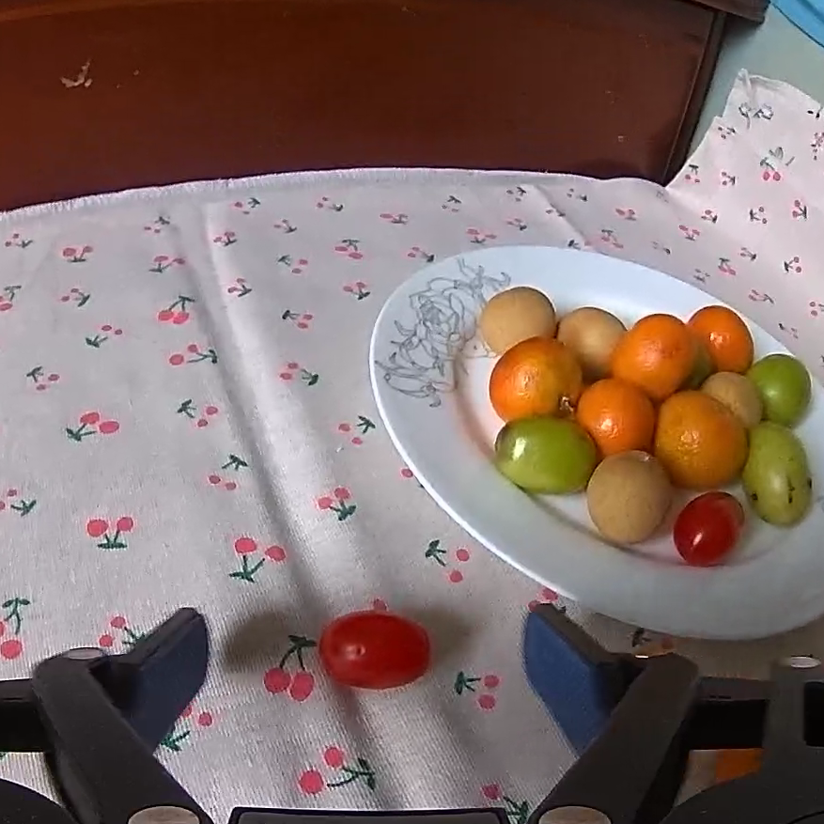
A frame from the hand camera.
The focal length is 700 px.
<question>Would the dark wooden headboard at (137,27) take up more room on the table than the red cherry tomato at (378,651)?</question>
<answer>Yes</answer>
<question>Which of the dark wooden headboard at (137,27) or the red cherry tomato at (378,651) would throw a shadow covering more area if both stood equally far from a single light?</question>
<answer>The dark wooden headboard</answer>
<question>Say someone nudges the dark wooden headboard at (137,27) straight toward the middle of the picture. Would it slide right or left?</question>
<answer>Right</answer>
